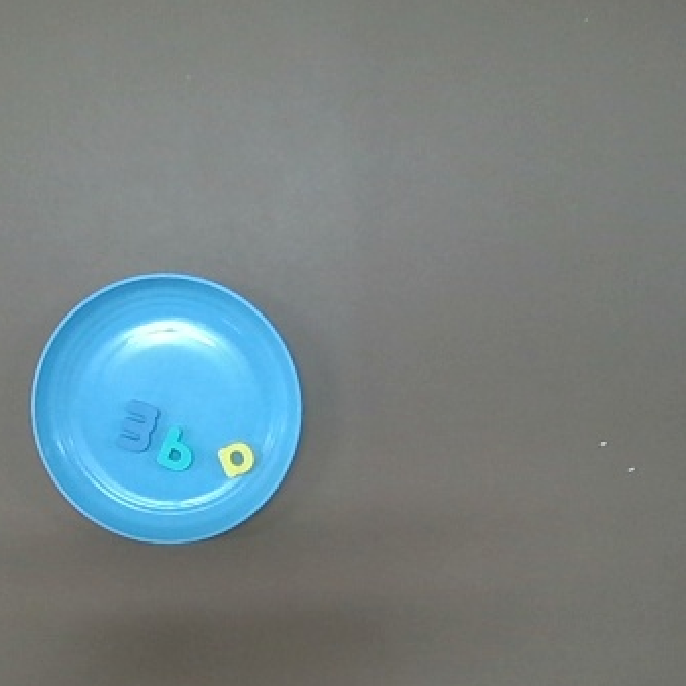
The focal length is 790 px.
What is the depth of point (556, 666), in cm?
62.9
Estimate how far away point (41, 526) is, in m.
0.62
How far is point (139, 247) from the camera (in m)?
0.58
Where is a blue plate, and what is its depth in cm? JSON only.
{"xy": [165, 387], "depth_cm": 59.4}
